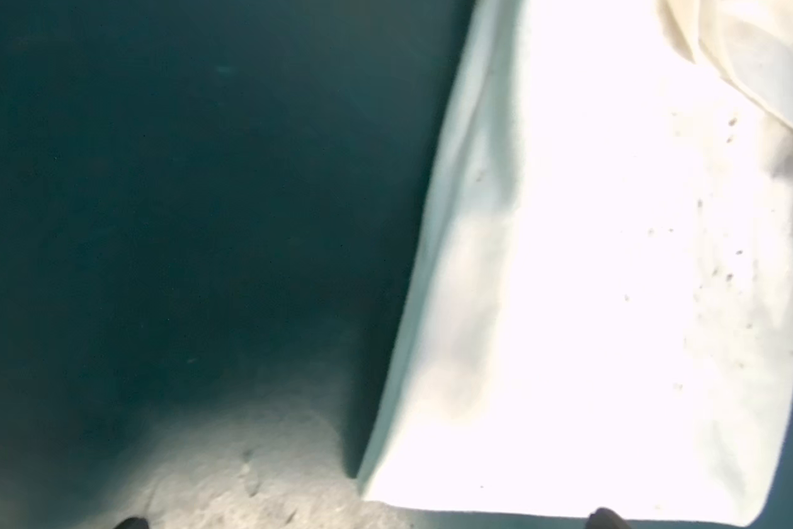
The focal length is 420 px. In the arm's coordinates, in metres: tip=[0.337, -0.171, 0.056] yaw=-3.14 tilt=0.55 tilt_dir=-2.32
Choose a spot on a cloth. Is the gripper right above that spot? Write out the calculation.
Cloth: at (674, 83)
Where the gripper would land: (303, 431)
Gap right in the image ≈ 0.147 m
Gap up in the image ≈ 0.115 m
Image right, in the arm's axes = (cos(yaw), sin(yaw)) = (cos(-3.14), sin(-3.14)) = (-1.000, -0.002)
Image up, in the arm's axes = (-sin(yaw), cos(yaw)) = (0.002, -1.000)
Move = gap right × image right + gap up × image up = 0.147 × (-1.000, -0.002) + 0.115 × (0.002, -1.000) = (-0.147, -0.115) m
New position = tip + move = (0.337, -0.171) + (-0.147, -0.115) = (0.190, -0.286) m
Length of the move = √((-0.147)² + (-0.115)²) = 0.187 m
Lined up (within 0.02 m)? 0.187 ≥ 0.02, so no
